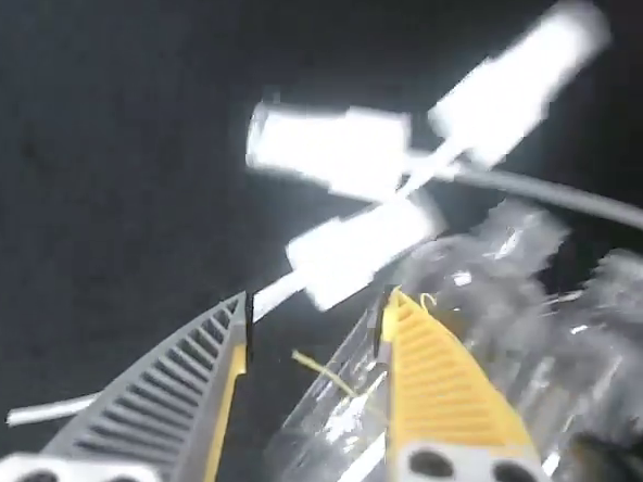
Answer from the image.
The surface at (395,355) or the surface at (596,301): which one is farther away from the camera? The surface at (596,301), by depth.
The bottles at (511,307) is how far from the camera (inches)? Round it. 5 inches from the camera.
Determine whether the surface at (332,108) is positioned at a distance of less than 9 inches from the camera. Yes.
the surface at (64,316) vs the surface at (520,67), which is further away My answer is the surface at (64,316).
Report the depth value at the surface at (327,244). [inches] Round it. I'd estimate 6 inches.
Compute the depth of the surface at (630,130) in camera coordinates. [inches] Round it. 6 inches.
